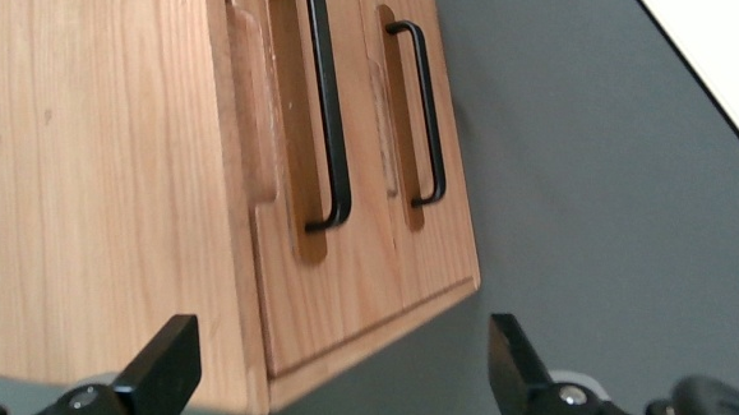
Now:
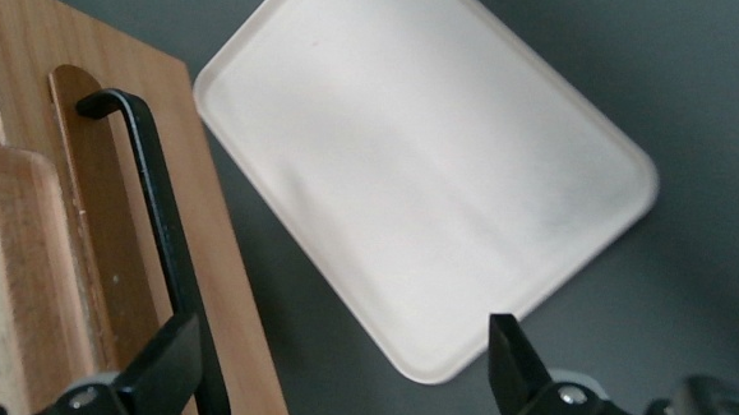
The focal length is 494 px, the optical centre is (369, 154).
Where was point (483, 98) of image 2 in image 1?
out of view
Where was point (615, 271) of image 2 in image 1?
out of view
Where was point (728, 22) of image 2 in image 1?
out of view
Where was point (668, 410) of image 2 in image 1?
on the gripper
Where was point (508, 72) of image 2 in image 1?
out of view
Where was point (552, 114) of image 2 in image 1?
out of view
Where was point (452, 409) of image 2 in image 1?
out of view
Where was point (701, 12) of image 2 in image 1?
out of view
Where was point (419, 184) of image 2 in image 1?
out of view
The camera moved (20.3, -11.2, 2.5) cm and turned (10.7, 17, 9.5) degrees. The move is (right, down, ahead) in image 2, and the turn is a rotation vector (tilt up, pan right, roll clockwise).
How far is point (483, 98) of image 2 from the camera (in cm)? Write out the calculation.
Same point in image 1: out of view, so can't triangulate
Estimated depth ≈ 44.1 cm
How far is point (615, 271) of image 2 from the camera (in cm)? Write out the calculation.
Same point in image 1: out of view, so can't triangulate
Estimated depth ≈ 39.6 cm
